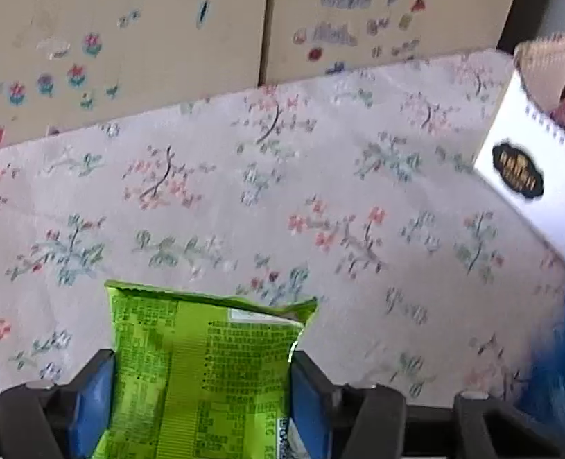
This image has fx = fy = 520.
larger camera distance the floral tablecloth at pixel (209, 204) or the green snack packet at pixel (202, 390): The floral tablecloth
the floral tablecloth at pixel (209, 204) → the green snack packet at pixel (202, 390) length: 0.148 m
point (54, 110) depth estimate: 0.286 m
